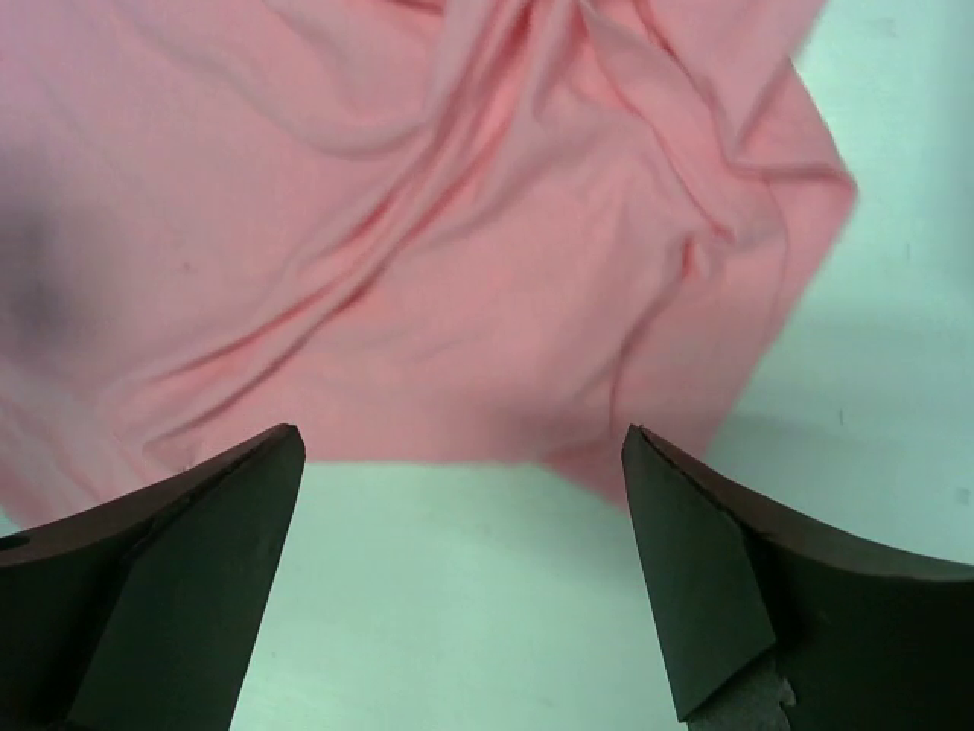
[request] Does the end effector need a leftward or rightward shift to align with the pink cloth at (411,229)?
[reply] left
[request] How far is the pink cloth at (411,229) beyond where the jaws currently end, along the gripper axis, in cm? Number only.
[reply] 14.2
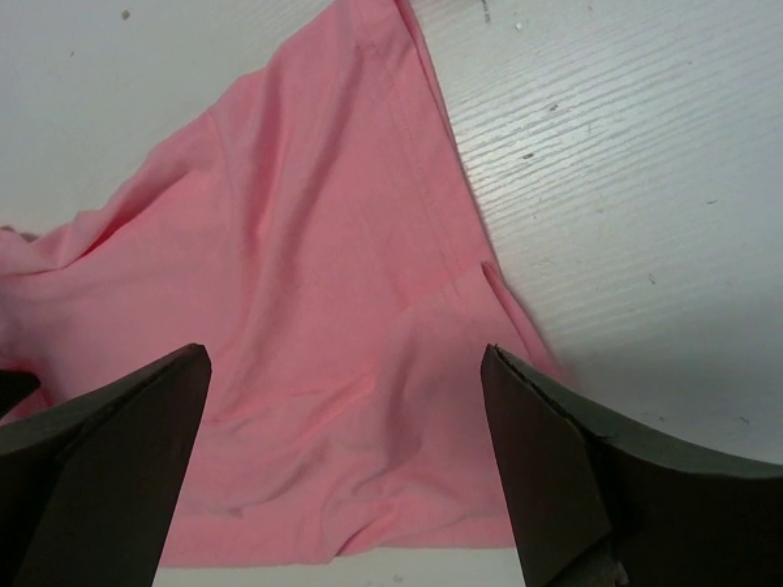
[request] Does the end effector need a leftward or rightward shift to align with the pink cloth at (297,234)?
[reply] left
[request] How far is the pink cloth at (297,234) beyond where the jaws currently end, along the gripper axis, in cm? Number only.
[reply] 12.3
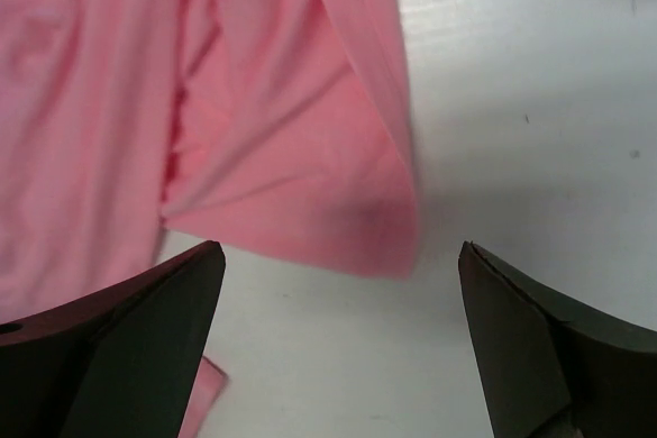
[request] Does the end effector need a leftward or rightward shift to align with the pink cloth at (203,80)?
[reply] left
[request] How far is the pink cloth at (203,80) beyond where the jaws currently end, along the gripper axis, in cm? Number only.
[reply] 11.3
